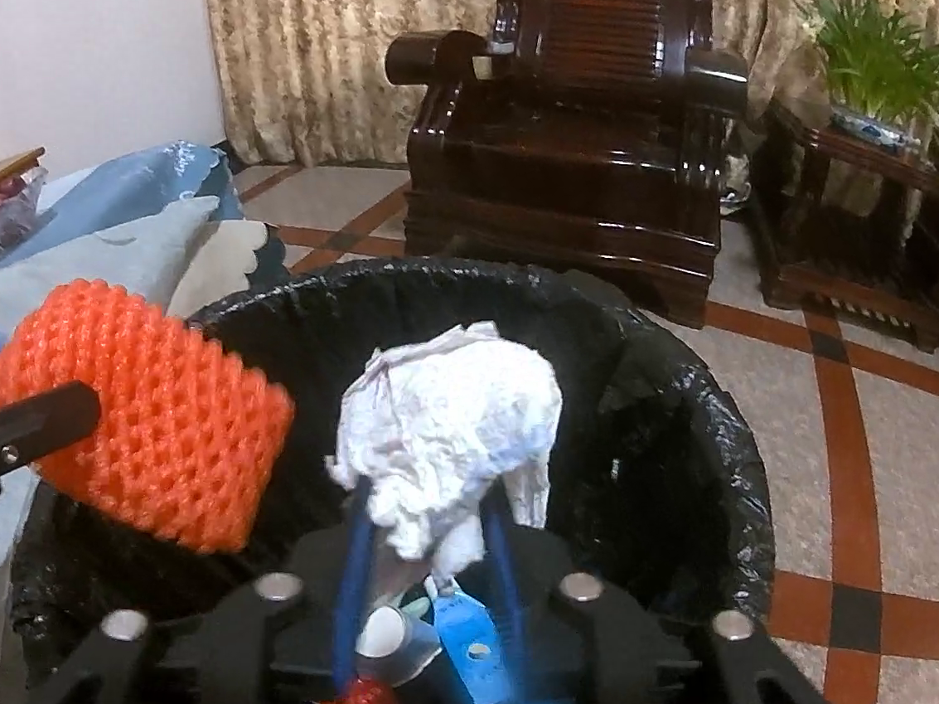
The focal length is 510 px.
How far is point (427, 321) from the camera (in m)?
0.321
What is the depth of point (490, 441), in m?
0.108
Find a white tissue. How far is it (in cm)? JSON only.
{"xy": [438, 418], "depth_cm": 10.9}
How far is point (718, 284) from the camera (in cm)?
119.4
